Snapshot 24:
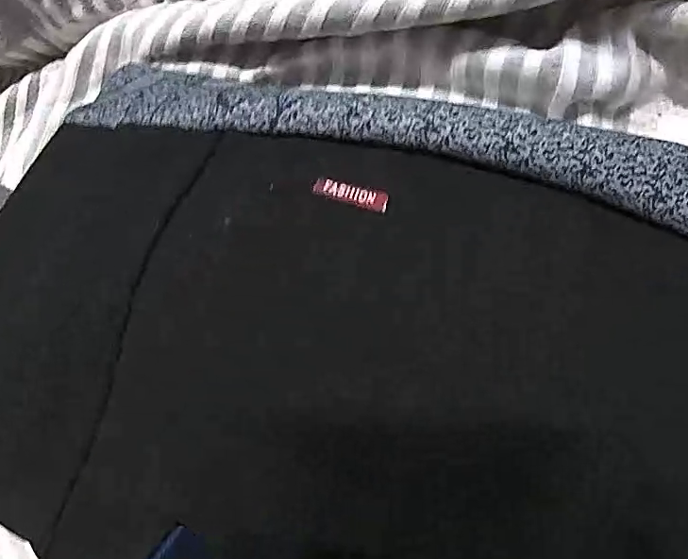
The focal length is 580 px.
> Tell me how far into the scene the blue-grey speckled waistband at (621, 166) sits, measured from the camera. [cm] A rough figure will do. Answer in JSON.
{"result_cm": 17}
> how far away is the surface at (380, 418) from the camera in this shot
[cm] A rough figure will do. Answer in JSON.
{"result_cm": 16}
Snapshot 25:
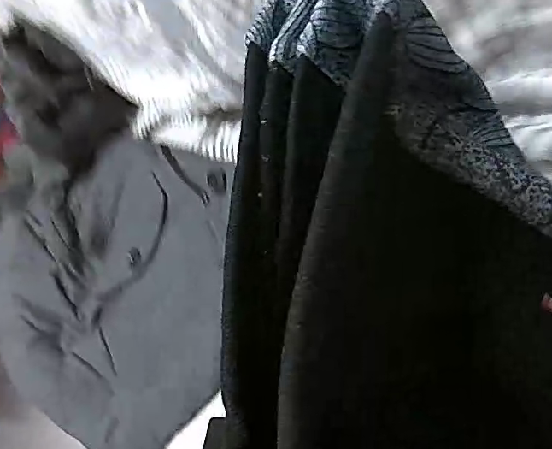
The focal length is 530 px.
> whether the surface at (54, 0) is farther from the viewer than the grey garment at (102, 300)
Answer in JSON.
{"result": false}
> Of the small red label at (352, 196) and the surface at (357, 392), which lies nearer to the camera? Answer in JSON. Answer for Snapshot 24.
{"result": "surface at (357, 392)"}
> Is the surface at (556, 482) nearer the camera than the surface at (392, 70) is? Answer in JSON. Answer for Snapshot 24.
{"result": true}
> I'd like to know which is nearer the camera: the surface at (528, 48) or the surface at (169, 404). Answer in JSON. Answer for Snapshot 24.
{"result": "surface at (169, 404)"}
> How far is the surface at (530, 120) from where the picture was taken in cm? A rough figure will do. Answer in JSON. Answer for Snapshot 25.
{"result_cm": 24}
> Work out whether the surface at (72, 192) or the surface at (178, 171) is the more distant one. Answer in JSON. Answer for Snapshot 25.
{"result": "surface at (72, 192)"}
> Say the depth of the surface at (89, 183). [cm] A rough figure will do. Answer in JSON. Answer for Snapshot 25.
{"result_cm": 69}
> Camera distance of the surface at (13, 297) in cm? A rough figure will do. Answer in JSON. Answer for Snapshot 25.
{"result_cm": 77}
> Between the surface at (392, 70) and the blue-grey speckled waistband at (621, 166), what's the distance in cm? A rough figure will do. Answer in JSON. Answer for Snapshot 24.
{"result_cm": 10}
